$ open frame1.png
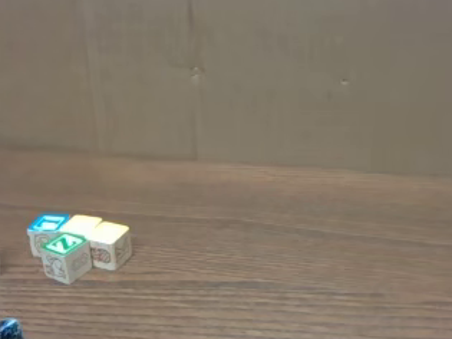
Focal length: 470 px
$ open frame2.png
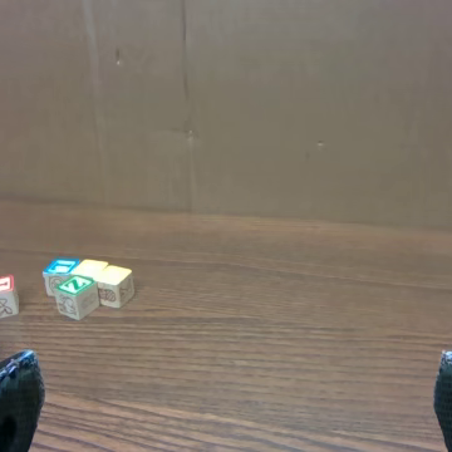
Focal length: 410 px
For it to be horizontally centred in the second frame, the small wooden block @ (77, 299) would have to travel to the right.
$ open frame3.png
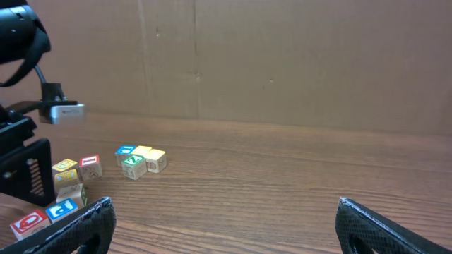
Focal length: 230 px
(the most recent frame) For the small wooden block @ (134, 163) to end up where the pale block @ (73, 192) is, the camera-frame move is 0.064 m to the left, 0.033 m down and 0.067 m back.
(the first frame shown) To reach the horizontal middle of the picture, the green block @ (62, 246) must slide right.
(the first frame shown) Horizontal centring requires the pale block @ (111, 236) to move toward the right.
